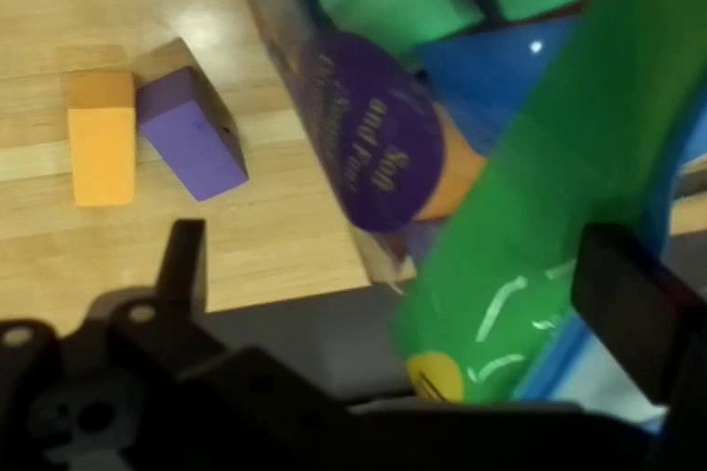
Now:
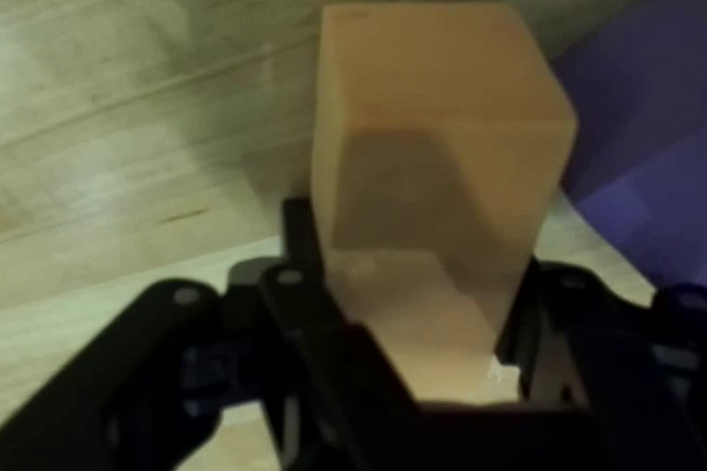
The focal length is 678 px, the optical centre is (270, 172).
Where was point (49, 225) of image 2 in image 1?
out of view
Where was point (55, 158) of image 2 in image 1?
out of view
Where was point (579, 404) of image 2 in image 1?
on the gripper
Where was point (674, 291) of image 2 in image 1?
on the gripper
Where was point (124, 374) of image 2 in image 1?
on the gripper
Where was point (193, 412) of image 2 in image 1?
on the gripper
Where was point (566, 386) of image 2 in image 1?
on the gripper
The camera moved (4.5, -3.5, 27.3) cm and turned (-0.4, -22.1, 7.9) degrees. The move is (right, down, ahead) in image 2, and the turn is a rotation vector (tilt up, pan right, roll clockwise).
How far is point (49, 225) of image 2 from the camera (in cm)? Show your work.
Match in image 1: out of view, so can't triangulate
Depth ≈ 17.7 cm
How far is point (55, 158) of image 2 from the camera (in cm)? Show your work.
Match in image 1: out of view, so can't triangulate
Depth ≈ 16.5 cm
